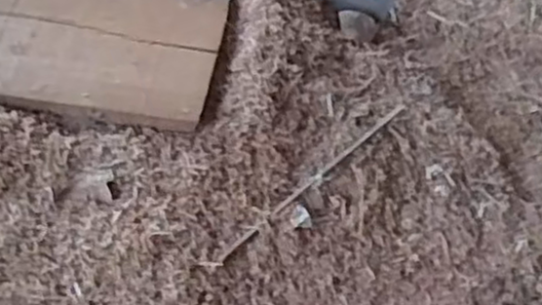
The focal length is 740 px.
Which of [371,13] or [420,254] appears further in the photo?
[371,13]

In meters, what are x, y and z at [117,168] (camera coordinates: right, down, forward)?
(-0.182, 0.018, 0.866)

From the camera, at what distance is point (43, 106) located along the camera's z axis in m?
0.902

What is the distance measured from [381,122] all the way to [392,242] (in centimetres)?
17.0

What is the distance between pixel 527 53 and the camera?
3.930 feet

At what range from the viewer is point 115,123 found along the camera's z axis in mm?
902

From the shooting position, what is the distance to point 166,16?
1017 mm

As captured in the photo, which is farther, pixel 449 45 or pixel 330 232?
pixel 449 45

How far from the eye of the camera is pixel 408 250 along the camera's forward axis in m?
0.945

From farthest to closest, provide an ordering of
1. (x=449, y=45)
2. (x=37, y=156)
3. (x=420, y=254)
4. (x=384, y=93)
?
(x=449, y=45) > (x=384, y=93) > (x=420, y=254) > (x=37, y=156)

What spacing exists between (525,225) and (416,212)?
0.159 metres

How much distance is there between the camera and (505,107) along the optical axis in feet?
3.750

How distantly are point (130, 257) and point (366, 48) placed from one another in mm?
495

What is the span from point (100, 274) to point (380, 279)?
34.1 cm

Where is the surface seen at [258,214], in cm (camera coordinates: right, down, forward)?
(-1.5, 7.5, 88.3)

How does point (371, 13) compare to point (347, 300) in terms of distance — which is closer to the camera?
point (347, 300)

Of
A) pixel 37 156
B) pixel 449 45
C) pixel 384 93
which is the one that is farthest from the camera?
pixel 449 45

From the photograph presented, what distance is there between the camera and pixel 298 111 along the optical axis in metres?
0.970

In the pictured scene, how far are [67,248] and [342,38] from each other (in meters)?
0.511

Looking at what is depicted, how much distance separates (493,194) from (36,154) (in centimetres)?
60.6

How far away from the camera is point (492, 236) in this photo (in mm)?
997

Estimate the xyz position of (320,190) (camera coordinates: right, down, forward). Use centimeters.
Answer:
(6.1, 4.7, 92.4)

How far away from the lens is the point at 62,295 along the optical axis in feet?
2.607
